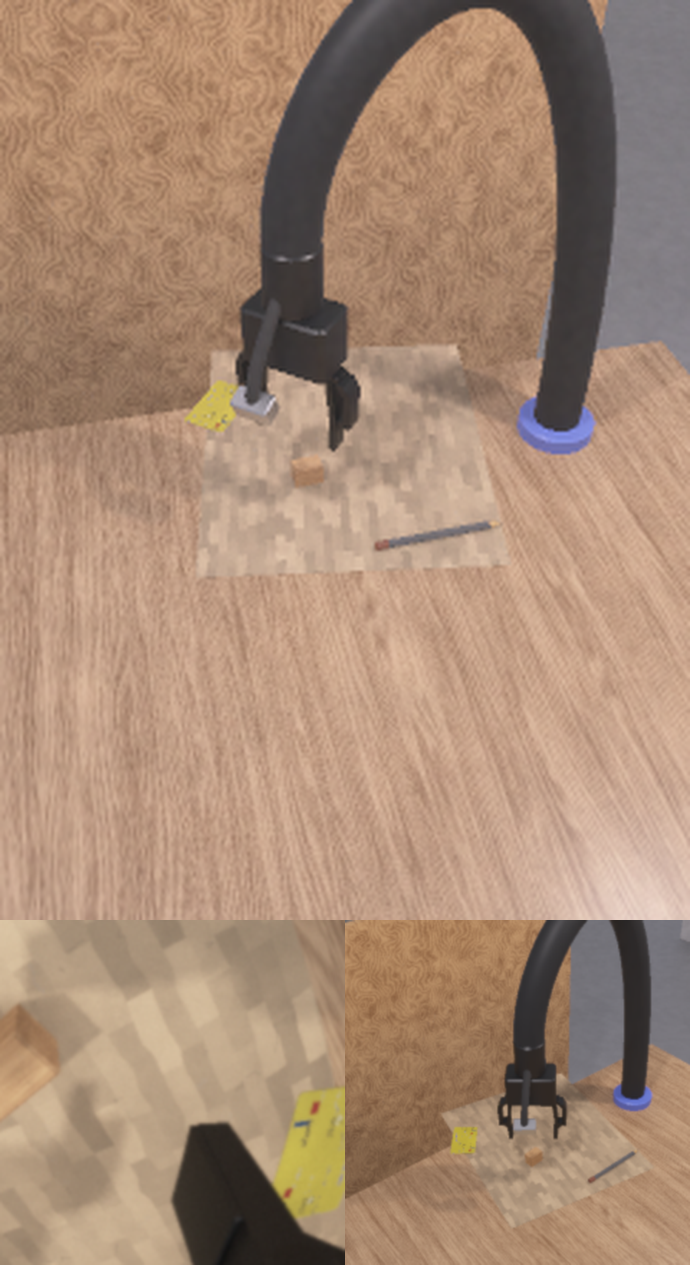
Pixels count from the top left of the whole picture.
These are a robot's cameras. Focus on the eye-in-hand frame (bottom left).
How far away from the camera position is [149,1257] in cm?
24.8

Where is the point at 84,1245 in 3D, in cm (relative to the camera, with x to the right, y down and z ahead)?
(-4.2, 8.0, 23.1)

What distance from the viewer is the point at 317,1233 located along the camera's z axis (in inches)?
11.04

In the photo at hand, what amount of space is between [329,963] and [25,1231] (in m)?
0.18

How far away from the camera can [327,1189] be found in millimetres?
257

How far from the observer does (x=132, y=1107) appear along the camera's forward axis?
0.19 meters

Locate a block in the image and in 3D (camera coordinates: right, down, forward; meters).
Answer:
(5, 1067), at (-0.052, -0.008, 0.137)

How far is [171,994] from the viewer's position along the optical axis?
0.17 meters

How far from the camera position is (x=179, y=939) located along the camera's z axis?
16.0cm

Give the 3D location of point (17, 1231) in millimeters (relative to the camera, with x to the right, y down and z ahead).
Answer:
(-73, 71, 215)

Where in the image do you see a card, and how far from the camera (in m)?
(325,1146), 0.237 m

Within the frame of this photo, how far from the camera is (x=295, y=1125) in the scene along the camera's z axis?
222 mm

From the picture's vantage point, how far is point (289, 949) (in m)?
0.17
